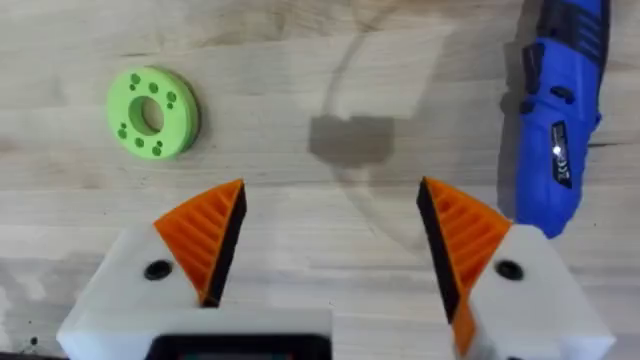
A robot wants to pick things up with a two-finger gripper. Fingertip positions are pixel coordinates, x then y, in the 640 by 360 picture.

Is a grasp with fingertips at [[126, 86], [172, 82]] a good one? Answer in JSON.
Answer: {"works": false, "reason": "too_narrow"}

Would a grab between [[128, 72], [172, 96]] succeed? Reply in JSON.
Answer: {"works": false, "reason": "finger_hits_object"}

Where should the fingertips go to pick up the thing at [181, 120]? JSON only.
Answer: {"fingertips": [[140, 57], [157, 110]]}

